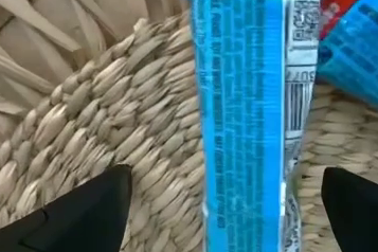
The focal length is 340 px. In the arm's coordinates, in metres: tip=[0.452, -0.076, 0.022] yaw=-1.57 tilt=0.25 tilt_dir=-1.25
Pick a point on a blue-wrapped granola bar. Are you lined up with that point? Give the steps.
Blue-wrapped granola bar: pixel (243, 144)
Going straight down, the gripper lands at: (234, 184)
Error right in the picture: about 0.001 m
Error up in the picture: about 0.014 m
Picture right, in the arm's axes = (cos(yaw), sin(yaw)) = (cos(-1.57), sin(-1.57)) = (0.001, -1.000)
Picture up, in the arm's axes = (-sin(yaw), cos(yaw)) = (1.000, 0.001)
Move = error right * picture right + error up * picture up = 0.001 * (0.001, -1.000) + 0.014 * (1.000, 0.001) = (0.014, -0.001) m
New position = tip + move = (0.452, -0.076) + (0.014, -0.001) = (0.466, -0.077) m
Distance to move = sqrt(0.014^2 + (-0.001)^2) = 0.014 m
Lined up (within 0.02 m)? 0.014 < 0.02, so yes
